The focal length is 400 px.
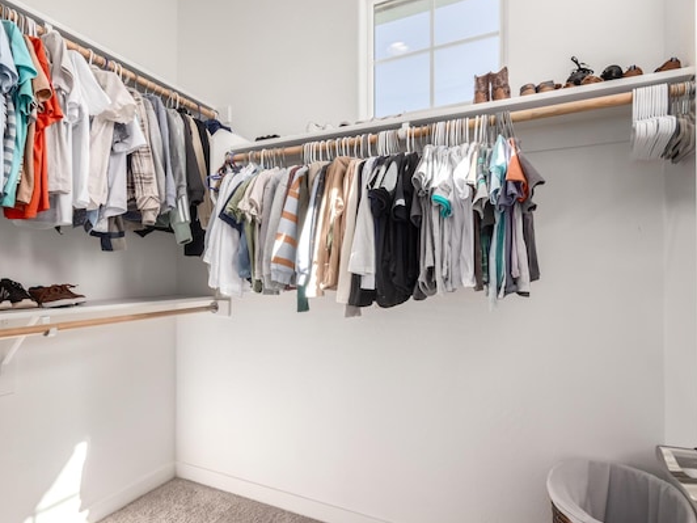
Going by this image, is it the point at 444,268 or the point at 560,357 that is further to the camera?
the point at 560,357

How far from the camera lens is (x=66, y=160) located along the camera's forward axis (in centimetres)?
129

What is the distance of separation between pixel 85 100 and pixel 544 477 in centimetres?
223

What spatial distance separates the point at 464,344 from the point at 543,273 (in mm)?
421

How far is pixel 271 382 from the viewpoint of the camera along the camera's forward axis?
6.74 ft

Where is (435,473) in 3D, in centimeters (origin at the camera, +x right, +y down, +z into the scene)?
(38, 93, 174)

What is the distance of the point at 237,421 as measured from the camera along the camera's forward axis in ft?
6.97

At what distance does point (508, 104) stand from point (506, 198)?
38 cm

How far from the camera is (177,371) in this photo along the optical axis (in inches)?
91.0

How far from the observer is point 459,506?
1.70 m

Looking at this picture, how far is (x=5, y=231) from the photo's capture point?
4.93ft

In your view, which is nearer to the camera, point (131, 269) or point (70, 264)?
point (70, 264)

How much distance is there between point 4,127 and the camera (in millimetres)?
1139

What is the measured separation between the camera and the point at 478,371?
1.69 metres

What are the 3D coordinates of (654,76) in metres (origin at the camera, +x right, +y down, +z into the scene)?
(0.92, -0.56, 1.27)

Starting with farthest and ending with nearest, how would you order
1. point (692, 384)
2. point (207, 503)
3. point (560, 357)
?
point (207, 503) > point (560, 357) > point (692, 384)

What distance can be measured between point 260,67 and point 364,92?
2.17ft

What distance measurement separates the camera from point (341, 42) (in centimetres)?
199

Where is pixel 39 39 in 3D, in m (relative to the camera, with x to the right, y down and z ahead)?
(-1.05, -0.75, 1.29)

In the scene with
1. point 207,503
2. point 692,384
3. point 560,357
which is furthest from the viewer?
point 207,503

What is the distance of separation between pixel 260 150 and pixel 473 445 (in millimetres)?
1601

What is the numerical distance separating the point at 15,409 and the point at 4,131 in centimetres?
110
